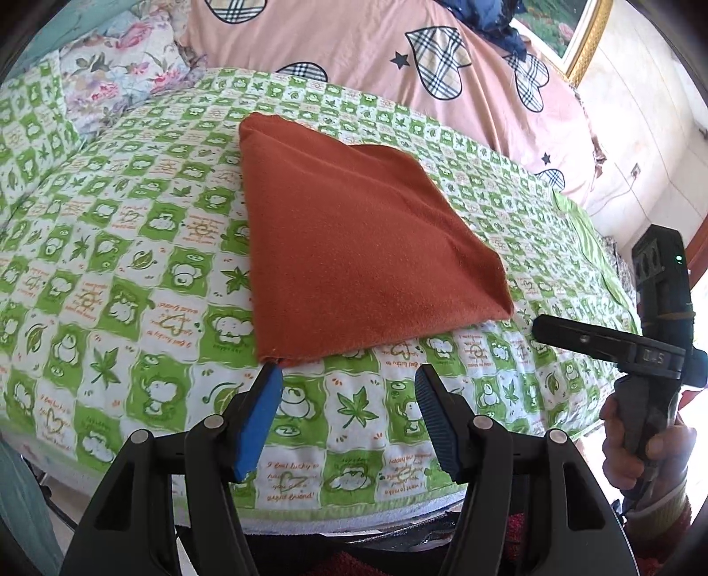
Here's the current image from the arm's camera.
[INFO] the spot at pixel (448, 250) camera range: 246 millimeters
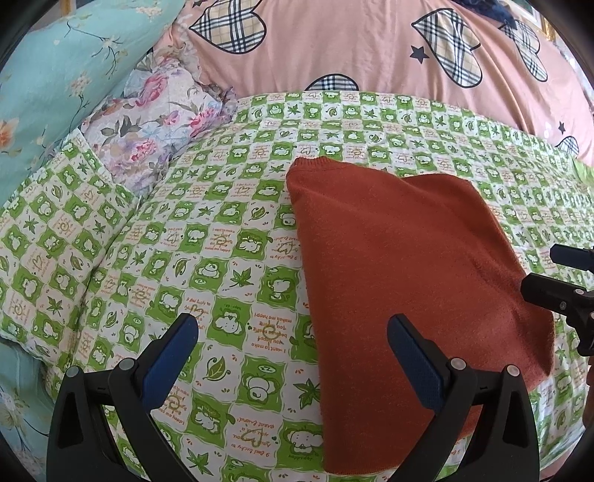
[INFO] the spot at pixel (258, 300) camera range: 212 millimeters
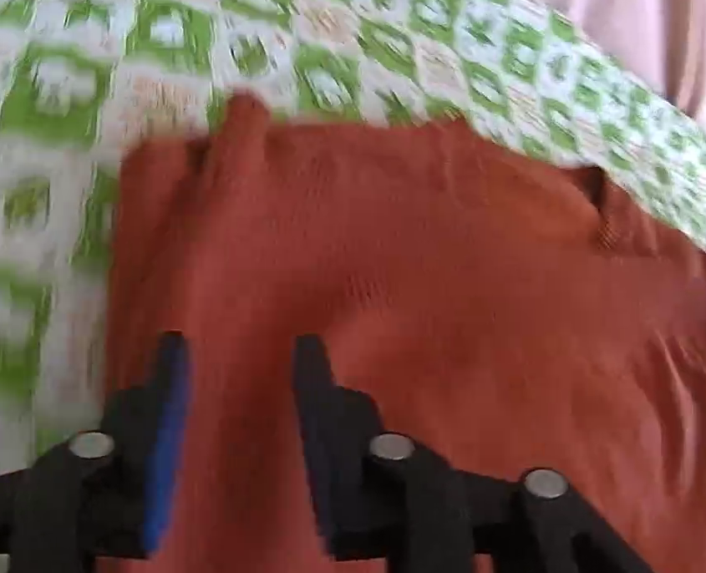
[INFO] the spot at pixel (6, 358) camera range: 116 millimeters
